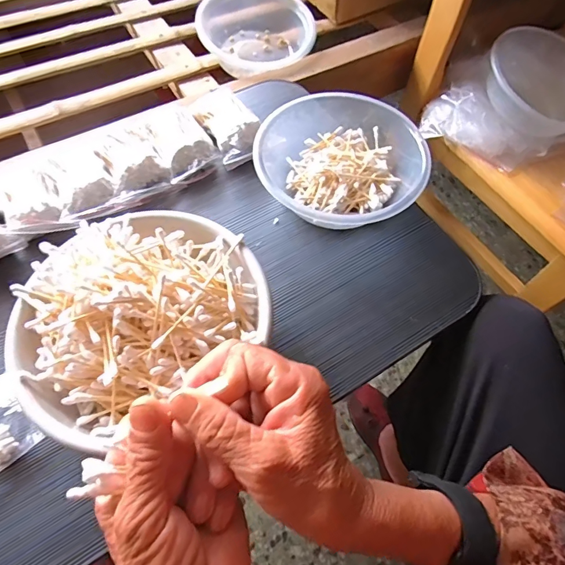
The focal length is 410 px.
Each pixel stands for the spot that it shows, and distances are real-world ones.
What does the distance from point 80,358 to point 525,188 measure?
557 mm

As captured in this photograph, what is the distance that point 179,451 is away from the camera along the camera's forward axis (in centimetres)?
23.4

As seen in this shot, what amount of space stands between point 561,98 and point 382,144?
0.345 meters

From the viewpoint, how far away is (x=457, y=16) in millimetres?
513

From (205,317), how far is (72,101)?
1.440 ft

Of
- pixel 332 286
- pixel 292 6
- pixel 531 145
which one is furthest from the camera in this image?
pixel 292 6

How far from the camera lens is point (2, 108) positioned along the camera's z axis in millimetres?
621

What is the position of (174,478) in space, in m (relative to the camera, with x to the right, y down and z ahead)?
(-0.059, 0.108, 0.229)

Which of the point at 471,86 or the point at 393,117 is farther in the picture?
the point at 471,86

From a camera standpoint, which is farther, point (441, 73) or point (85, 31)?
point (85, 31)

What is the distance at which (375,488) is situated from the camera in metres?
0.239

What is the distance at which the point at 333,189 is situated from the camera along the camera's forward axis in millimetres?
426

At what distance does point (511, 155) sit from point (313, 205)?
31.5 cm

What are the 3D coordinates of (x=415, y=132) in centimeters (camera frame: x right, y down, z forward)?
(13.6, -15.2, 41.3)

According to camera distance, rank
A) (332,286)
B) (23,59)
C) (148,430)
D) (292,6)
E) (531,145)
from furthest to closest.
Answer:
(23,59)
(292,6)
(531,145)
(332,286)
(148,430)

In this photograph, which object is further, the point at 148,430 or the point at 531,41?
the point at 531,41

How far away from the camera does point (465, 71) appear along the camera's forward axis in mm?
604

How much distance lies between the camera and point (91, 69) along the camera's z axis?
643 mm

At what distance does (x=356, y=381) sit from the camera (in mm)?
378

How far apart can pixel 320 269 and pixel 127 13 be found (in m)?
0.595

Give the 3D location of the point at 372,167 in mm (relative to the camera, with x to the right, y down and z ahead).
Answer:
(95, -121, 427)

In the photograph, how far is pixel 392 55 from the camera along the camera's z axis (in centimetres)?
60.4

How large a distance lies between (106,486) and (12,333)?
15.2 centimetres
